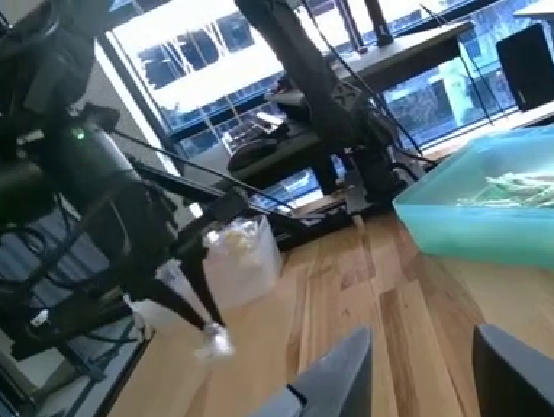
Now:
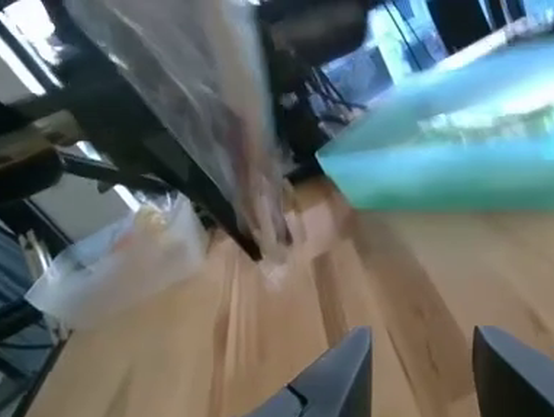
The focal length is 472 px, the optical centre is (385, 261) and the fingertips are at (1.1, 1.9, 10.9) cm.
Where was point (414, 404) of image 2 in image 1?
out of view
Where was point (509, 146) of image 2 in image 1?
out of view
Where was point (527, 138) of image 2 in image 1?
out of view
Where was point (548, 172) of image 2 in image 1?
out of view
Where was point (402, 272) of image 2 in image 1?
[463, 317]
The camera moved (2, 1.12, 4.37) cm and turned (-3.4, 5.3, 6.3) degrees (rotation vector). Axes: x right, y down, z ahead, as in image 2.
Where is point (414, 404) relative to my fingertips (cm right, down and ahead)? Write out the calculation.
In image 1: out of view, so can't triangulate
Depth ≈ 26.6 cm
Right of the camera = (x − centre x) × depth ÷ focal length = (414 − 385) × 26.6 ÷ 472 = 1.6 cm
Down from the camera = (y − centre y) × depth ÷ focal length = (404 − 261) × 26.6 ÷ 472 = 8.1 cm
From the fingertips = (right, down, depth) − fingertips = (1.6, 8.1, 26.6) − (1.1, 1.9, 10.9) = (0.5, 6.2, 15.7) cm
Would the fingertips close on that exact spot? no
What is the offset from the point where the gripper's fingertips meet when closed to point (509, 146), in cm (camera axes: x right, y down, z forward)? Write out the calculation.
In image 1: out of view, so can't triangulate
Depth ≈ 32.7 cm
Right of the camera = (x − centre x) × depth ÷ focal length = (509 − 385) × 32.7 ÷ 472 = 8.6 cm
Down from the camera = (y − centre y) × depth ÷ focal length = (146 − 261) × 32.7 ÷ 472 = -8.0 cm
From the fingertips = (right, down, depth) − fingertips = (8.6, -8.0, 32.7) − (1.1, 1.9, 10.9) = (7.5, -9.9, 21.8) cm
Would the fingertips close on that exact spot? no
